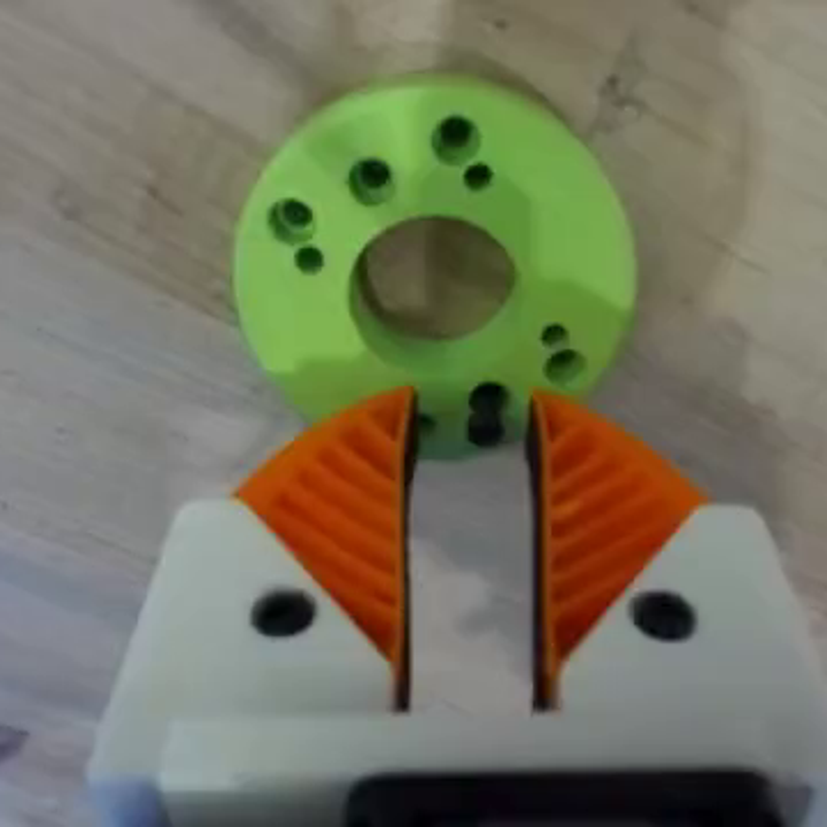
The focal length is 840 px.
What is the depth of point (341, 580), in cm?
13.2
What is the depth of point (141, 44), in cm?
18.5
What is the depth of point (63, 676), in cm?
28.0
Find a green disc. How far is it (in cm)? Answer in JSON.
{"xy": [428, 148], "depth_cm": 17.5}
